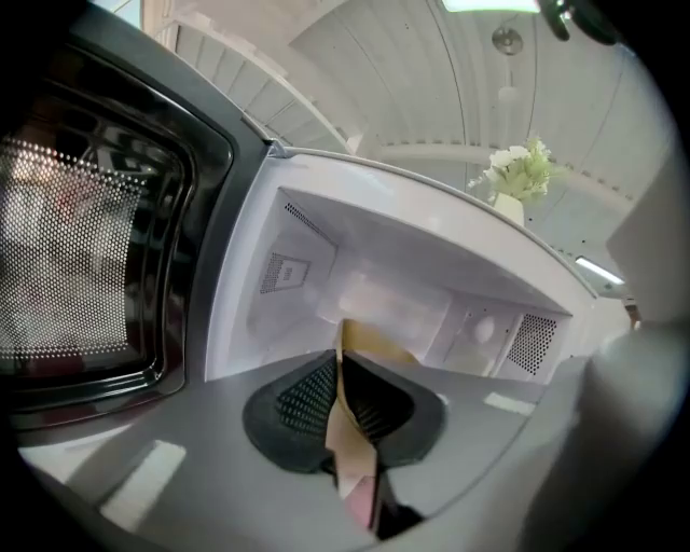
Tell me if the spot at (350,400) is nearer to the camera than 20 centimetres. Yes.
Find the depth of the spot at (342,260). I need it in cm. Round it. About 36 centimetres from the camera.
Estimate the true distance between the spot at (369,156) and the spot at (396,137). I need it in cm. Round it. They're about 48 centimetres apart.
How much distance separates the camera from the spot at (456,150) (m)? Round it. Estimated at 1.44 metres.
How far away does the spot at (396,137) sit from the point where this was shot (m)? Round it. Around 1.82 metres.
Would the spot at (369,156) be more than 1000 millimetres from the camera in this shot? Yes.
